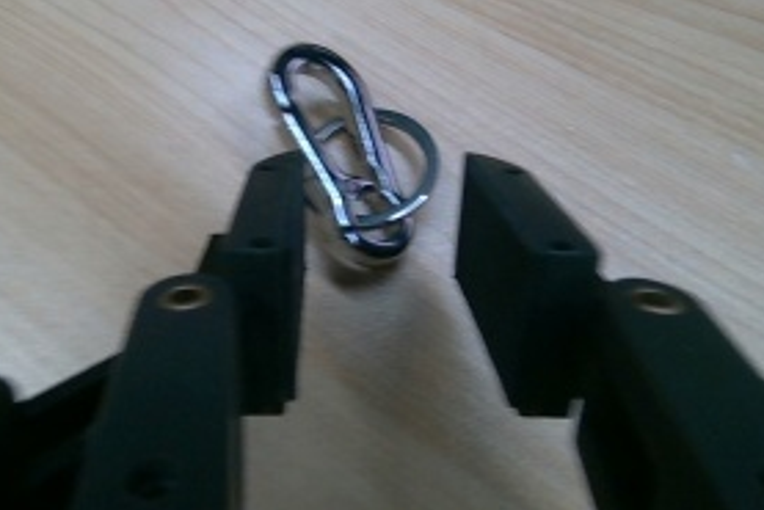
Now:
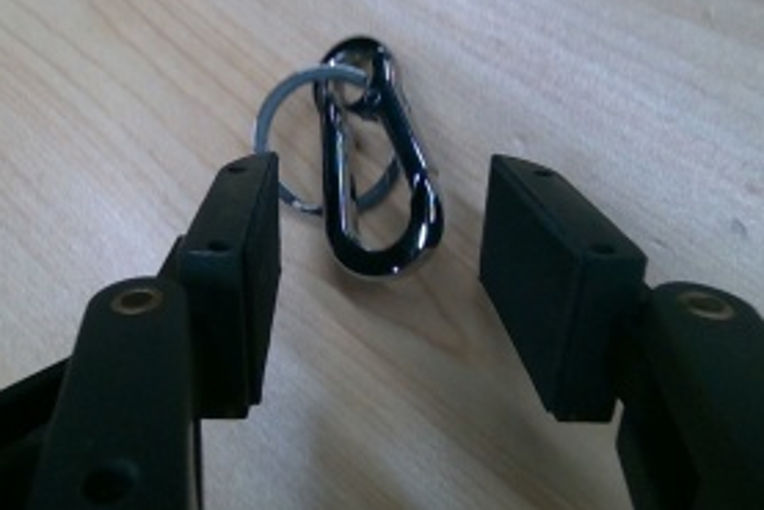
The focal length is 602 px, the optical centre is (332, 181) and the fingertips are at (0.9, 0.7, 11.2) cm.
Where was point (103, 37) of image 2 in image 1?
[167, 18]
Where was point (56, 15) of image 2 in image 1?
[118, 0]
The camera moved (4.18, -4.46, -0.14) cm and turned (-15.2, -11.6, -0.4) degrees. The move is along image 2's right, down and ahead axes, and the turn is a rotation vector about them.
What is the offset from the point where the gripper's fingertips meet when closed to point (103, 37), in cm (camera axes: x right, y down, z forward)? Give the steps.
Match in image 1: (167, 18)
Lens distortion: small
Without the rotation = (167, 18) rotated by (15.2, 11.6, 0.4) degrees = (284, -163)
Parallax in y = -163 − 37 = -200 px
Pixels from centre = -163 − 181 = -344 px
Depth = (focal length × move down − pixels from centre × move ahead) ÷ parallax = (602 × (-4.46) − (-344) × (-0.14)) ÷ (-200) = (-2684.92 − 48.16) ÷ (-200) = -2733.08 ÷ (-200) = 13.7 cm
Right of the camera = (x − centre x) × depth ÷ focal length = (103 − 332) × 13.7 ÷ 602 = -5.2 cm
Down from the camera = (y − centre y) × depth ÷ focal length = (37 − 181) × 13.7 ÷ 602 = -3.3 cm
Offset = (right, down, depth) − fingertips = (-5.2, -3.3, 13.7) − (0.9, 0.7, 11.2) = (-6.1, -4.0, 2.5) cm
Would the fingertips close on that exact spot? no
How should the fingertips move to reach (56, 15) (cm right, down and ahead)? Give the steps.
Match in image 1: (118, 0)
Lens distortion: small
Without the rotation = (118, 0) rotated by (15.2, 11.6, 0.4) degrees = (233, -180)
Parallax in y = -180 − 15 = -195 px
Pixels from centre = -180 − 181 = -361 px
Depth = (focal length × move down − pixels from centre × move ahead) ÷ parallax = (602 × (-4.46) − (-361) × (-0.14)) ÷ (-195) = (-2684.92 − 50.54) ÷ (-195) = -2735.46 ÷ (-195) = 14.0 cm
Right of the camera = (x − centre x) × depth ÷ focal length = (56 − 332) × 14.0 ÷ 602 = -6.4 cm
Down from the camera = (y − centre y) × depth ÷ focal length = (15 − 181) × 14.0 ÷ 602 = -3.9 cm
Offset = (right, down, depth) − fingertips = (-6.4, -3.9, 14.0) − (0.9, 0.7, 11.2) = (-7.3, -4.6, 2.8) cm
Would the fingertips close on that exact spot? no
